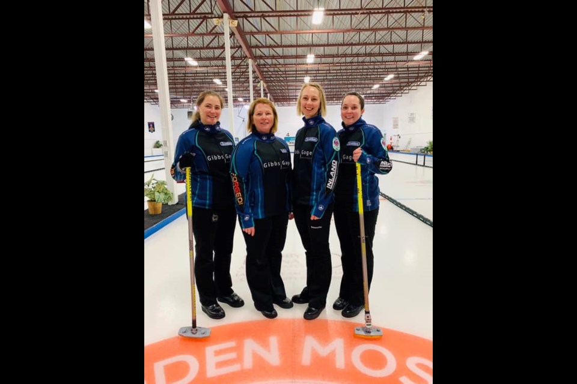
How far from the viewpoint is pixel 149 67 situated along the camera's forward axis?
66.4 feet

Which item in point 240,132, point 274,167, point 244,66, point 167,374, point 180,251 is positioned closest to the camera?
point 167,374

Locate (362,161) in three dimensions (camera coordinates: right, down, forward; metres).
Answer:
(0.53, -0.22, 2.19)

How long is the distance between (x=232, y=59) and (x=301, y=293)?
52.4 ft

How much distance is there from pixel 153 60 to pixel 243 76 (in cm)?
649

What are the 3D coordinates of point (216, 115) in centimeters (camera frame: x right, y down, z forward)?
(-56, -59, 237)

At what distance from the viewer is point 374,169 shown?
2.25 metres

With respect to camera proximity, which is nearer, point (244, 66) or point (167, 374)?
point (167, 374)

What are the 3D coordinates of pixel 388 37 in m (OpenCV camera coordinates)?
(5.40, -8.35, 16.50)

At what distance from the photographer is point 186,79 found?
24078 millimetres

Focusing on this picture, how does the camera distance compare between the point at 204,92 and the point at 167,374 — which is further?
the point at 204,92

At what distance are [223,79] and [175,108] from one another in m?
11.1

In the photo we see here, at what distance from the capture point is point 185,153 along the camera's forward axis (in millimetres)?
2283

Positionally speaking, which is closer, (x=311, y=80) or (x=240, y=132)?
(x=311, y=80)

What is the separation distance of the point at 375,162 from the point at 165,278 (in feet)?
8.04

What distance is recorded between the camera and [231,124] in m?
12.2

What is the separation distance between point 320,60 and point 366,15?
7.91m

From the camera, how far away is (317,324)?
235 centimetres

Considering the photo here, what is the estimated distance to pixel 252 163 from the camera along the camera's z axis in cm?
226

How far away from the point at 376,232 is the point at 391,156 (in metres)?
18.5

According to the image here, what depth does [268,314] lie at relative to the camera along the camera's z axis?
2438mm

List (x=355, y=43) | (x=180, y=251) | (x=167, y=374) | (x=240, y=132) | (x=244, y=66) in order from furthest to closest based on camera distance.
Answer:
(x=240, y=132)
(x=244, y=66)
(x=355, y=43)
(x=180, y=251)
(x=167, y=374)

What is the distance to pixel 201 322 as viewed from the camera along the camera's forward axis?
7.89 ft
